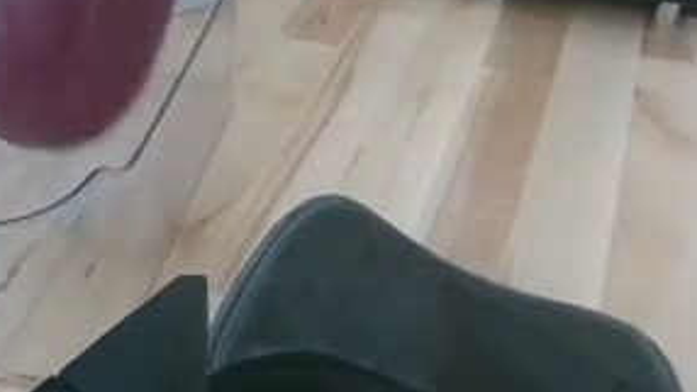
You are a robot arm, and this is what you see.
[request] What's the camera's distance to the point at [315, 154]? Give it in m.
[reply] 0.429
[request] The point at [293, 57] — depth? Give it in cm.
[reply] 49.9
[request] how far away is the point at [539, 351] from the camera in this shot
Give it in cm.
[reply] 8.4
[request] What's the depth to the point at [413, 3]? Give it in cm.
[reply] 55.0
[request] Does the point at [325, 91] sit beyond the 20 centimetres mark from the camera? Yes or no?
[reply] yes
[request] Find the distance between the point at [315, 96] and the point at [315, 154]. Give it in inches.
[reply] 2.1
